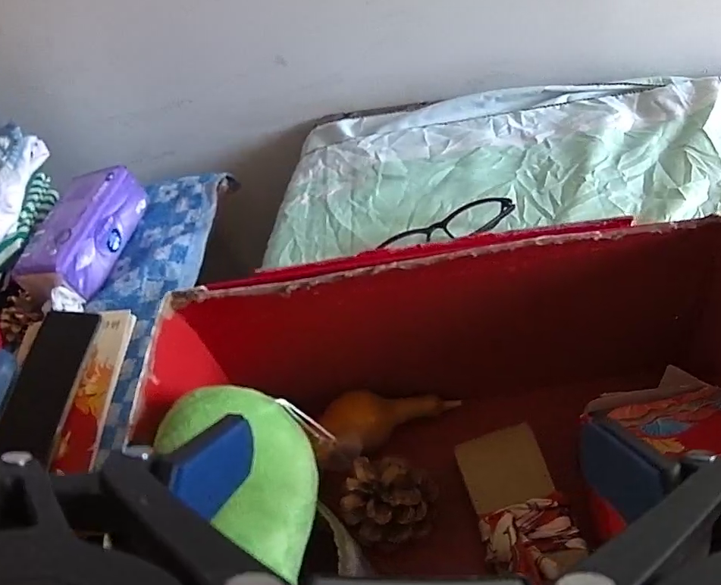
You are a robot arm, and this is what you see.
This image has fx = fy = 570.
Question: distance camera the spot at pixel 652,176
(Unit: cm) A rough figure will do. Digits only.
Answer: 45

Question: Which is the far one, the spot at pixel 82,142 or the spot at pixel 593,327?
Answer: spot at pixel 82,142

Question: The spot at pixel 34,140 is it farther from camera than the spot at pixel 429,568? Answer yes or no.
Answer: yes

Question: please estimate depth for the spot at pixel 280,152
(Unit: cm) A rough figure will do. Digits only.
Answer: 70

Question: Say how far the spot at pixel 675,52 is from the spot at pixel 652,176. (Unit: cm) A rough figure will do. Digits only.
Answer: 21

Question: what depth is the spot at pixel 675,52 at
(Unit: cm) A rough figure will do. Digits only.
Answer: 53

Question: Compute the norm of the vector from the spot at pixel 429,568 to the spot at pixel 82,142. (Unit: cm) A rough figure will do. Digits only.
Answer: 71

